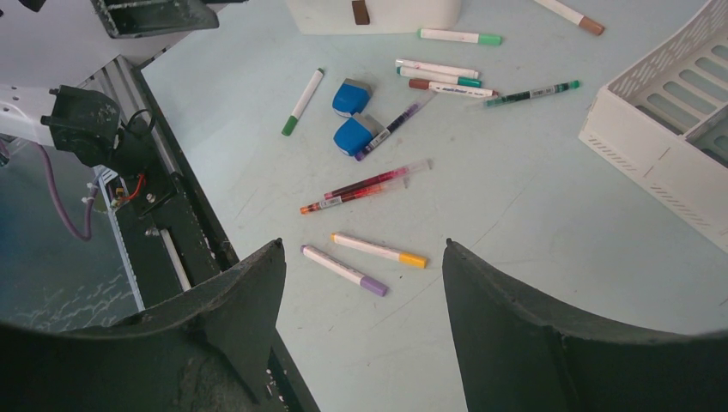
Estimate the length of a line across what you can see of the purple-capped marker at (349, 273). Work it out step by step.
True size ≈ 12.2 cm
Endpoints: (300, 247), (385, 292)
Apparent size = sqrt((385 - 300)^2 + (292 - 247)^2) = 96 px
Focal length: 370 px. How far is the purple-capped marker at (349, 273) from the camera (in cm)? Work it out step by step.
Depth = focal length * true size / apparent size = 370 * 12.2 / 96 = 47.0 cm
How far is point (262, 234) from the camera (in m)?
0.504
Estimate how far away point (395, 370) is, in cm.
39.5
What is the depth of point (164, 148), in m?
0.608
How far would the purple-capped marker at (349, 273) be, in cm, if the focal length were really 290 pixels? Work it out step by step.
Depth = focal length * true size / apparent size = 290 * 12.2 / 96 = 36.9 cm
